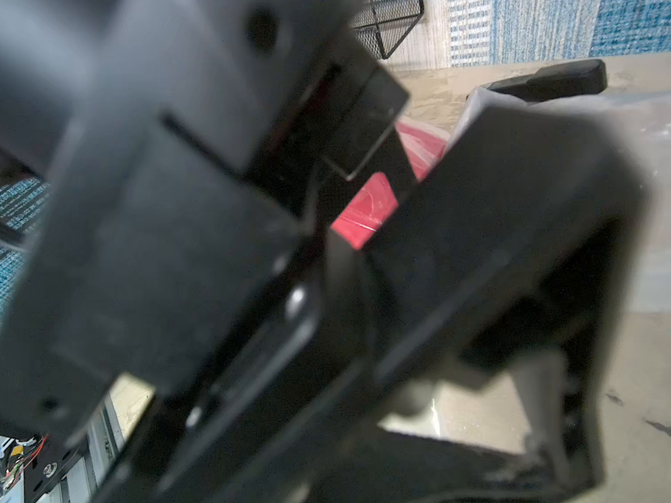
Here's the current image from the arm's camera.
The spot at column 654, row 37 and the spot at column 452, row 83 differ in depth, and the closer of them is the spot at column 654, row 37.
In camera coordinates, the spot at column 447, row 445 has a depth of 0.079m.
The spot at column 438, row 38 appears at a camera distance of 0.540m.
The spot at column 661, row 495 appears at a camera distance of 0.175m.
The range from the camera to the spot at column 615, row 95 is 0.358m.
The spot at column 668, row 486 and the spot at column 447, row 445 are 0.200m apart.
